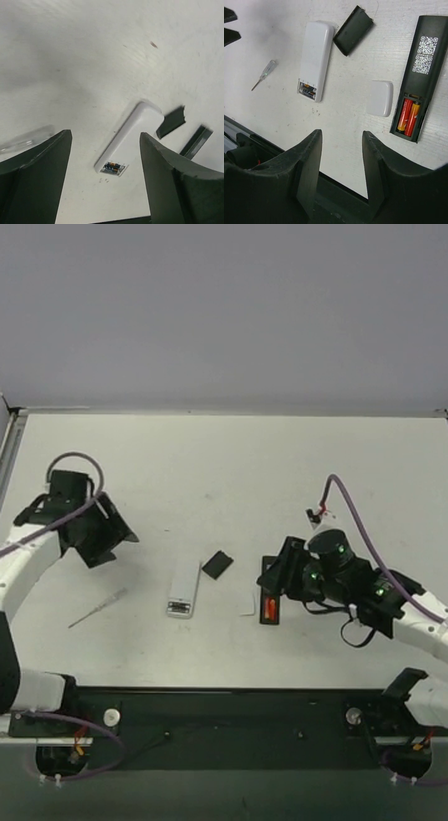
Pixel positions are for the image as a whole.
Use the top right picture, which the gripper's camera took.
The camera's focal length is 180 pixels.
Comparing the small black cover at (353, 30) with the black remote control at (425, 74), the nearer to the camera is the black remote control.
The camera depth at the small white cover at (379, 98) is ten inches.
The direct distance between the small black cover at (353, 30) and the small white cover at (379, 98) works out to four inches.
Tip to tip, the small white cover at (379, 98) measures about two inches.
